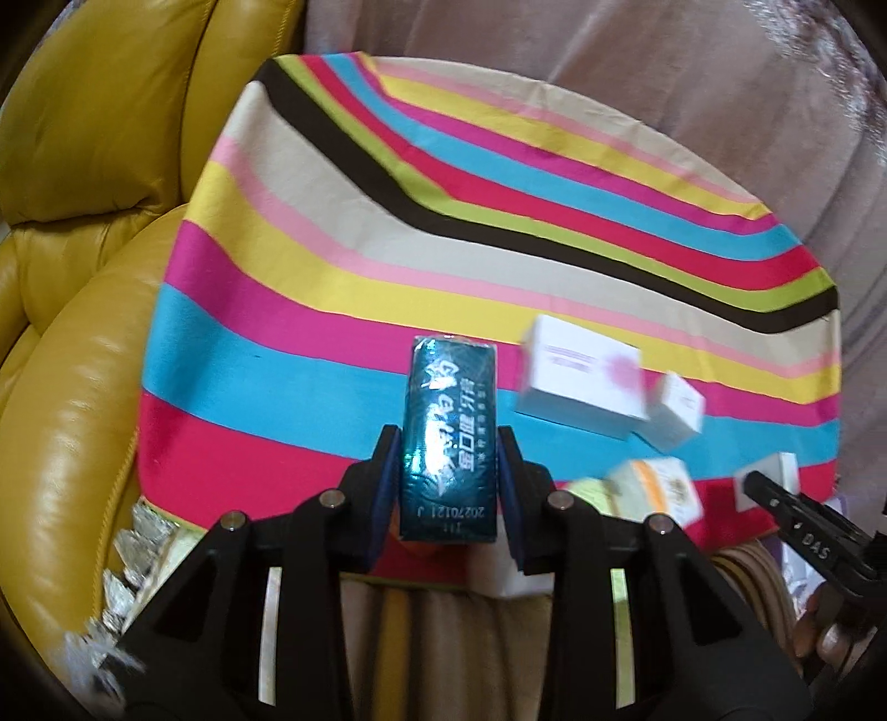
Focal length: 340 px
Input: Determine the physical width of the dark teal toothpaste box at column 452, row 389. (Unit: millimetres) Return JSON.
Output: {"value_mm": 30}
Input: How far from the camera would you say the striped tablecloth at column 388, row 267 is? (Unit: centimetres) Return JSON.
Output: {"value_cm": 27.6}
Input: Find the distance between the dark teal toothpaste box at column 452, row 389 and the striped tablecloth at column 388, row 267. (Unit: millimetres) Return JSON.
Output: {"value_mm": 193}
